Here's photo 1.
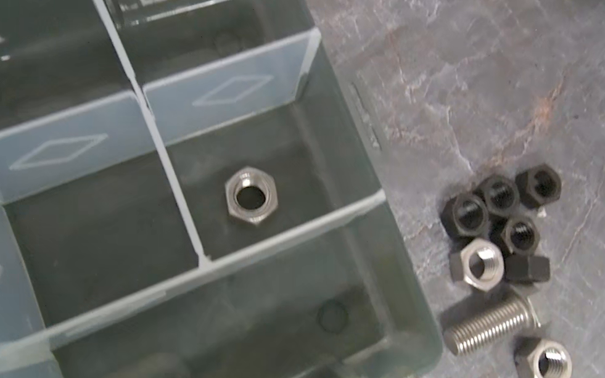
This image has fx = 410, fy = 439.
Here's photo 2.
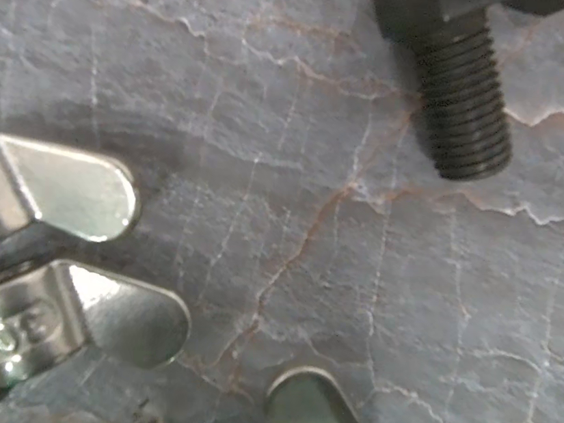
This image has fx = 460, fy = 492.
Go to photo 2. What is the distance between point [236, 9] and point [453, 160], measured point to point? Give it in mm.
53
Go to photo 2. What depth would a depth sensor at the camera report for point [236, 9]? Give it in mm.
93
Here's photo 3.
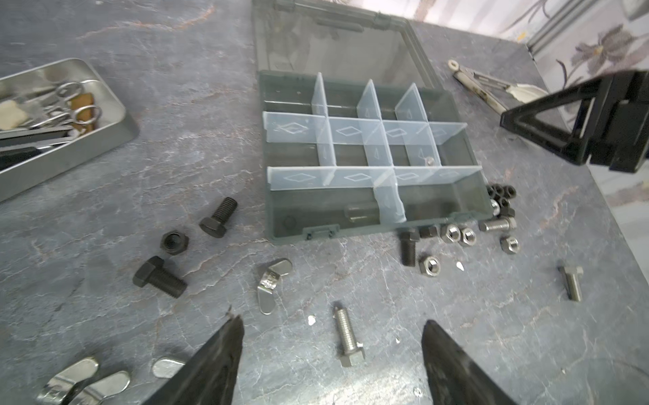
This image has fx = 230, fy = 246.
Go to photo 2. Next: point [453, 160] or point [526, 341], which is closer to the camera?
point [453, 160]
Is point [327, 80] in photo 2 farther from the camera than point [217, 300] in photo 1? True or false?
false
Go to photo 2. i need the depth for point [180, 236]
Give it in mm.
96
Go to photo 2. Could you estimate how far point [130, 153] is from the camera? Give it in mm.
93
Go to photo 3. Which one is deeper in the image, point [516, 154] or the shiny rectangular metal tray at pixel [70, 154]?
point [516, 154]
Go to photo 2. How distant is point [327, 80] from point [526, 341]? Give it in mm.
75
